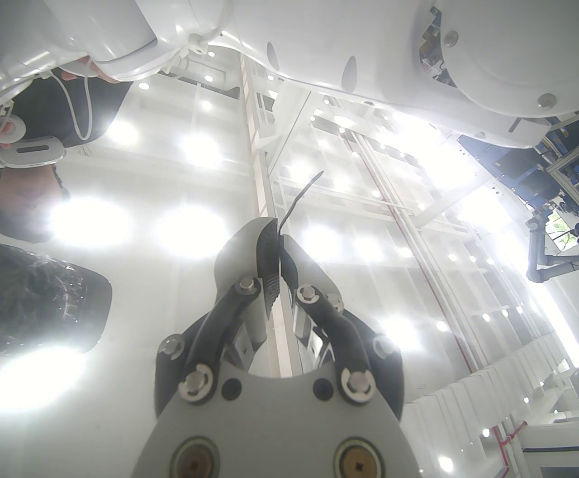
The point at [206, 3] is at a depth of 22.3 cm.
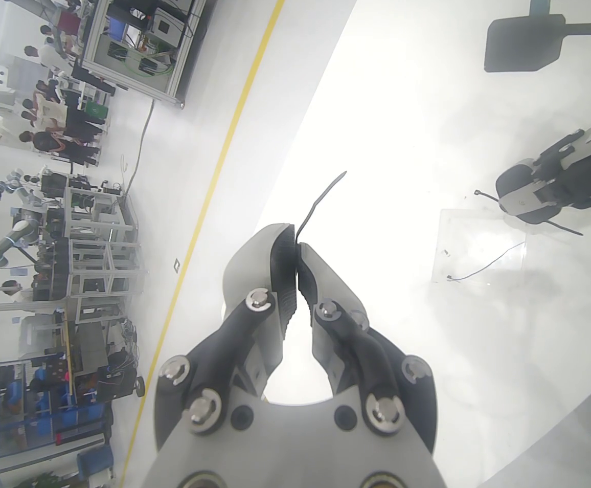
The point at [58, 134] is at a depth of 437.1 cm.
